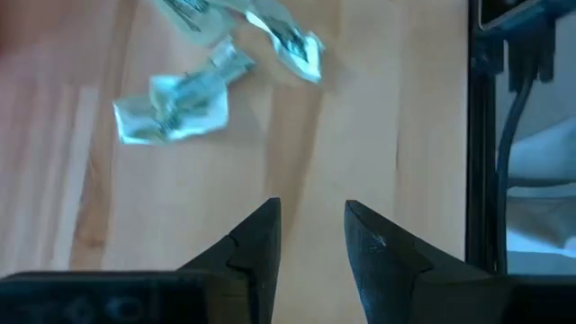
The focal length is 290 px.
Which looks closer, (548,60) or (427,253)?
(427,253)

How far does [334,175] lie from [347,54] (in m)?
0.078

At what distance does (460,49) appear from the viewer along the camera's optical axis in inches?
7.88

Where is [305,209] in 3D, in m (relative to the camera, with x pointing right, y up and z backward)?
(0.009, -0.026, -0.170)

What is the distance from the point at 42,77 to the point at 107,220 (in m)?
0.083

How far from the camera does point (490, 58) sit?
19.6 cm

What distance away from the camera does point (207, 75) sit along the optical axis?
15.8 centimetres

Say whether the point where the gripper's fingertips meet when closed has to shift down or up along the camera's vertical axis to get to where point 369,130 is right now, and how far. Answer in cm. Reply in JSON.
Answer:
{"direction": "up", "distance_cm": 4.0}

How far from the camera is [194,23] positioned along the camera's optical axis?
0.543ft

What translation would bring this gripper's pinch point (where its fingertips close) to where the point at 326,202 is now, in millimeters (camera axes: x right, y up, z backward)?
(11, -3, -63)

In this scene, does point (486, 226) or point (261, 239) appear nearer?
point (261, 239)

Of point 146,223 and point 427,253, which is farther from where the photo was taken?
point 146,223

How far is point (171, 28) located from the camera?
0.548ft

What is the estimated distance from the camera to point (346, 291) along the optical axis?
168 mm

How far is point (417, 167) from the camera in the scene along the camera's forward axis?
184 millimetres

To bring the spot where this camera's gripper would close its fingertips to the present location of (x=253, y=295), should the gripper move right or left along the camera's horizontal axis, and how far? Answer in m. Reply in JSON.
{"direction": "left", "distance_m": 0.018}

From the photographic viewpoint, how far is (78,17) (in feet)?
0.522

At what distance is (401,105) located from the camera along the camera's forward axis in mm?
187

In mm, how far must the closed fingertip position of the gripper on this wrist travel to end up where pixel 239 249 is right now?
47

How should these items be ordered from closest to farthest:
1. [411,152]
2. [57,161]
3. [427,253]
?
[427,253] → [57,161] → [411,152]

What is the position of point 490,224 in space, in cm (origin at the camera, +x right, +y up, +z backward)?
(13.1, -3.9, -18.9)

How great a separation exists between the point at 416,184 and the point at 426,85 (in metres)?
0.066

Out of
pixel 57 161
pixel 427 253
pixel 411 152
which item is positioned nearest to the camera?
pixel 427 253

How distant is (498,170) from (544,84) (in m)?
0.057

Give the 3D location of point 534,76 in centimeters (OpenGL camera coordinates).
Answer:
(14.7, 5.3, -17.4)

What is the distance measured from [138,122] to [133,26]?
0.057m

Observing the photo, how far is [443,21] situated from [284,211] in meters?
0.170
